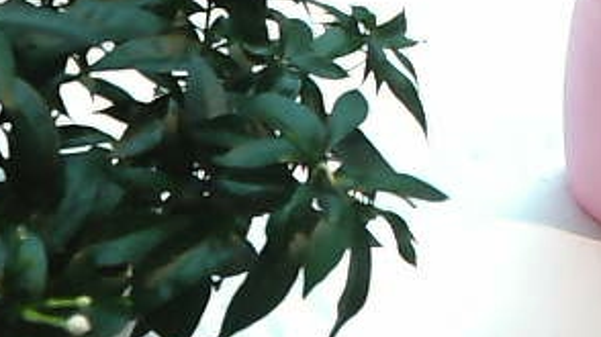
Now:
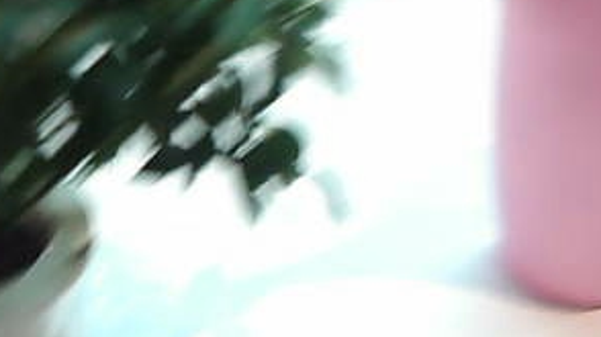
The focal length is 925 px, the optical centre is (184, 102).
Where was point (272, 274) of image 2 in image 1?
hidden
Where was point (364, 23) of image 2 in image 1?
out of view
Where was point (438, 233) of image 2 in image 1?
[506, 160]
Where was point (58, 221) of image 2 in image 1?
hidden
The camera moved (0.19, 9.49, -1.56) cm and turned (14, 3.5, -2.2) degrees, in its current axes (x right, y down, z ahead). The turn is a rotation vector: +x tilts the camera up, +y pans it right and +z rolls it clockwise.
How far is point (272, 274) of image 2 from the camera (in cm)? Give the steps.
In image 1: hidden, so can't triangulate
Depth ≈ 51.5 cm
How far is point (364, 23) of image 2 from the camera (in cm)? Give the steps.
In image 1: out of view, so can't triangulate
Depth ≈ 76.5 cm
